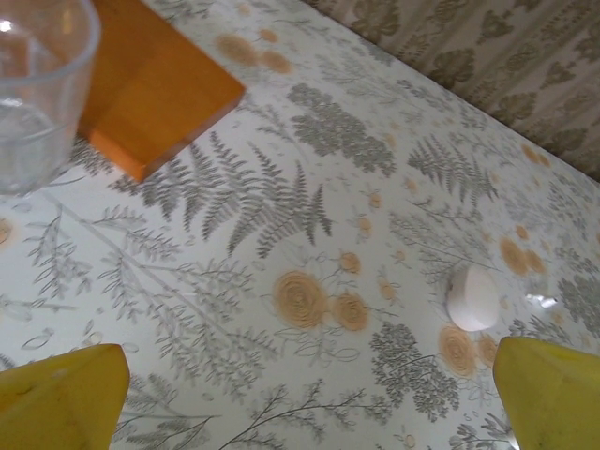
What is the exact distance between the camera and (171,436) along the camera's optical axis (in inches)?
6.88

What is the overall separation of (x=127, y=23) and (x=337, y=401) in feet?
0.979

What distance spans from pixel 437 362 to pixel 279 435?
0.143 m

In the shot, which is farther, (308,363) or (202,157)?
(202,157)

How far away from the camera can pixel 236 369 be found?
20.4 centimetres

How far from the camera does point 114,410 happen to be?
0.296ft

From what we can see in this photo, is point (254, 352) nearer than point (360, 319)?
Yes

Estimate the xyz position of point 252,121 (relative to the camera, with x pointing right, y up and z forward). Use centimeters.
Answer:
(-4.2, 8.7, 30.4)

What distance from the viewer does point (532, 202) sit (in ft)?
1.664

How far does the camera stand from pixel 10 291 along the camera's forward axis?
17.0 cm

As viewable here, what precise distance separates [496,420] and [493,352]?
0.058m

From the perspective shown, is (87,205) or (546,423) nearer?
(546,423)

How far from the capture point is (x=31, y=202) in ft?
0.630

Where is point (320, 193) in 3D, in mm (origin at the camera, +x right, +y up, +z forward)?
(14, 27, 304)

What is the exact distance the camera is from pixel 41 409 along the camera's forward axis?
65 millimetres

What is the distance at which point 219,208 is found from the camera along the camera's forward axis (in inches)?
9.78

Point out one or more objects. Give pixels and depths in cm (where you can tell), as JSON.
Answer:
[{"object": "orange board", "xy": [150, 89], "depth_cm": 24.6}, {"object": "glass cup", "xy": [33, 84]}]

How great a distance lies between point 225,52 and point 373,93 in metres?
0.182
